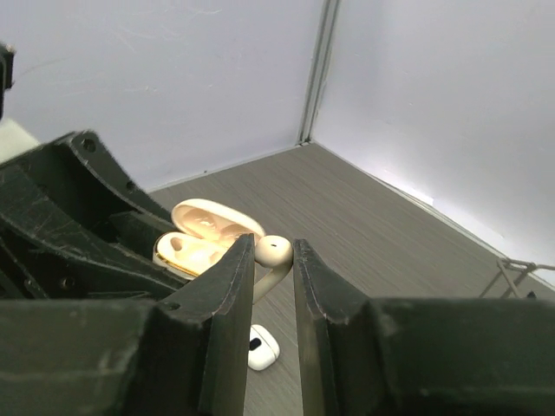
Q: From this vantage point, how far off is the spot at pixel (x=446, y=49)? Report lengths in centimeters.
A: Roughly 63.9 centimeters.
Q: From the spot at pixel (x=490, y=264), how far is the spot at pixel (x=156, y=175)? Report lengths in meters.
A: Roughly 0.680 meters.
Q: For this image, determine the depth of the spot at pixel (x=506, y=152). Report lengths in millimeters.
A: Roughly 616 millimeters.
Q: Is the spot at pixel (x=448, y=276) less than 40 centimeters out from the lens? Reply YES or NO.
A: NO.
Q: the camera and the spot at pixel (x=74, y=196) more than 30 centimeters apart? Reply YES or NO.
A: NO.
